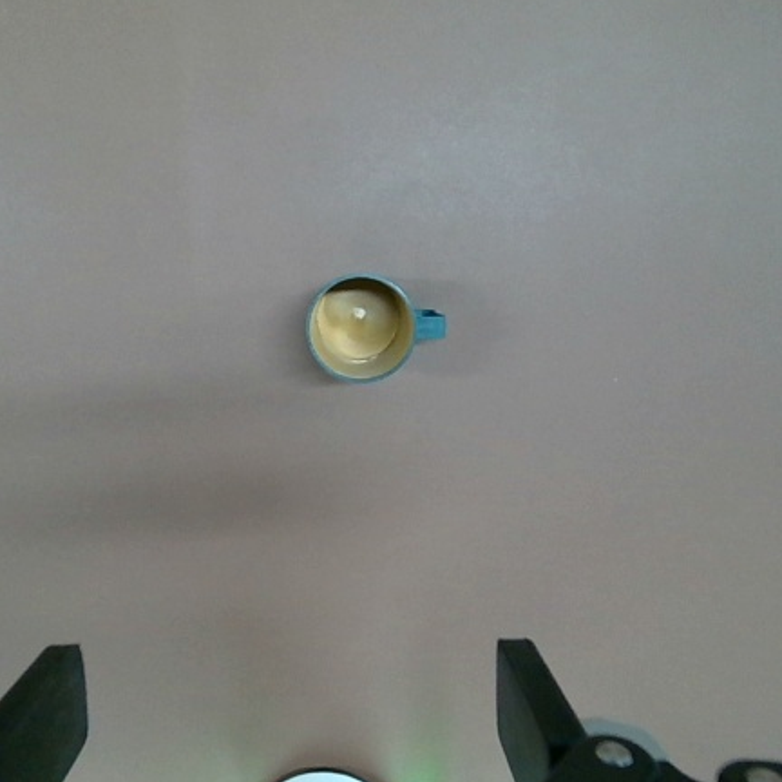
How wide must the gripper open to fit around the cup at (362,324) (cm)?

Something like 9.1 cm.

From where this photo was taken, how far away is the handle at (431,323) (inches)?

It's roughly 23.1 in from the lens.

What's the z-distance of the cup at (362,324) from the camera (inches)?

Roughly 24.2 in from the viewpoint.

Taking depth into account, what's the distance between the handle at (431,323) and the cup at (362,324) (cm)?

Around 6.3 cm, point to point.

